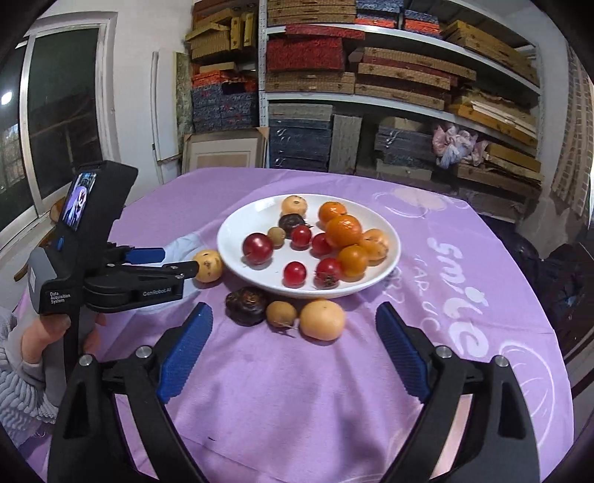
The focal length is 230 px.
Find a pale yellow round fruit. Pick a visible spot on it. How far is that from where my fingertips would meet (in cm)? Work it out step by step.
Where the fingertips would meet: pixel (295, 307), depth: about 12.9 cm
Pale yellow round fruit: pixel (209, 260), depth: about 25.8 cm
Forward = object depth - fingertip depth = 25.8 - 12.9 = 12.9 cm
Right of the fingertips: about -10.2 cm
Down from the fingertips: about -1.8 cm
Total distance = sqrt(forward^2 + right^2 + down^2) = sqrt(12.9^2 + (-10.2)^2 + (-1.8)^2) = 16.5 cm
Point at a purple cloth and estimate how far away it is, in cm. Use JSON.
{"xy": [269, 406], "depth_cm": 15.3}
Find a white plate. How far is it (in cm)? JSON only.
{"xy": [260, 215], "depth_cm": 39.1}
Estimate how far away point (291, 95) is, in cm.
115.7
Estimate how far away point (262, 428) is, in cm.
13.6
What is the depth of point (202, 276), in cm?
25.8
